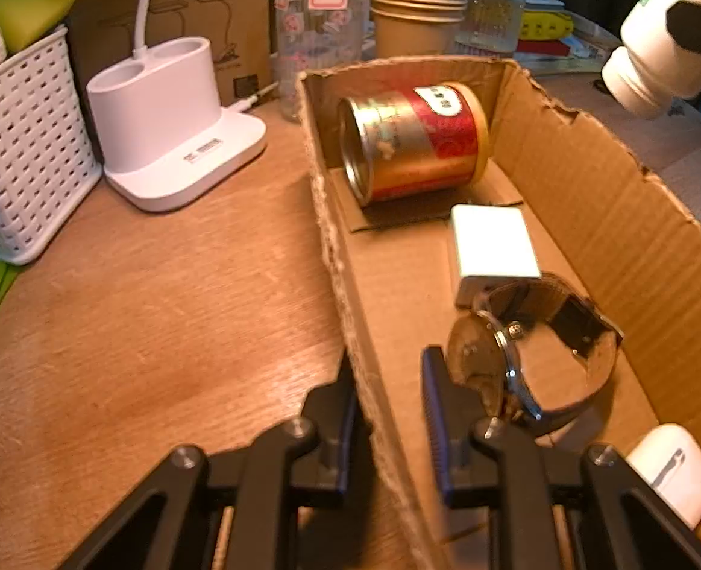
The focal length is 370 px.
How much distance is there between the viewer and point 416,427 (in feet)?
0.40

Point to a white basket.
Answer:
(11, 148)

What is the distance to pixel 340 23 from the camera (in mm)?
193

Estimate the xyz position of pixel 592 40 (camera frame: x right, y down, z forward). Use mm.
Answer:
(370, -383, 393)

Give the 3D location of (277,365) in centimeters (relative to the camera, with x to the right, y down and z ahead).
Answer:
(-2.9, 3.1, 14.0)

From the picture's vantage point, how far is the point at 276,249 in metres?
0.18

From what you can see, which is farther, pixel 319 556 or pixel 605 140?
pixel 605 140

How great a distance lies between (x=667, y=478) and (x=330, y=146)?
223mm

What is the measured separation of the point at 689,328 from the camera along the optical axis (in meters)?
0.10

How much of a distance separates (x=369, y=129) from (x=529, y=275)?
0.294 feet

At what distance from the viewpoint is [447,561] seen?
0.09 m

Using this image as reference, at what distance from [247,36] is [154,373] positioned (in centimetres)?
24.5

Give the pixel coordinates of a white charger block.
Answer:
[491, 247]

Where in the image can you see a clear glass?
[322,32]

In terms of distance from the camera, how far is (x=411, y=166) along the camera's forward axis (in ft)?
0.51

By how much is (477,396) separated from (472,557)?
6.0cm

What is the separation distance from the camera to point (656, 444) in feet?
0.29

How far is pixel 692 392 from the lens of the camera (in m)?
0.09

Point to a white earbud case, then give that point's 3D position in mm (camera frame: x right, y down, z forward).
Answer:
(671, 470), at (106, 66, 78)

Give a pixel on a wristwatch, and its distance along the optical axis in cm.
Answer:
(529, 353), 13.8 cm

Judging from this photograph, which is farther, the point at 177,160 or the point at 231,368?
the point at 177,160

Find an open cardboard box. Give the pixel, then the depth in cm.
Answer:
[650,239], 11.2 cm

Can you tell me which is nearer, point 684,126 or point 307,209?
point 307,209
